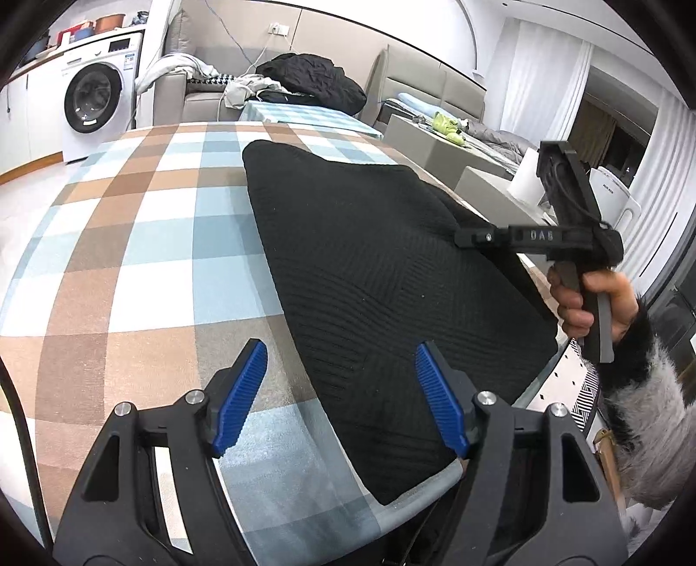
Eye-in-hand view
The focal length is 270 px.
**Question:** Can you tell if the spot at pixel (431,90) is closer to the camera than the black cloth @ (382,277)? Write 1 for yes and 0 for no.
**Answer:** 0

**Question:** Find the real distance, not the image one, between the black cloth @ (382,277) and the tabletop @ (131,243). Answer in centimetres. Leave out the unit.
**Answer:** 24.0

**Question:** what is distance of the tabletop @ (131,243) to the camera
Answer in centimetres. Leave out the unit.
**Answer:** 19.7

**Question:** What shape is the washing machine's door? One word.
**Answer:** Round

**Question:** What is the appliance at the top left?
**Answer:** A front-loading washing machine

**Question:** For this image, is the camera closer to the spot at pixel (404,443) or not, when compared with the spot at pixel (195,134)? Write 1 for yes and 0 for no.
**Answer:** 1

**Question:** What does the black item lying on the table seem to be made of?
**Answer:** It seems to be made of ribbed, textured fabric.

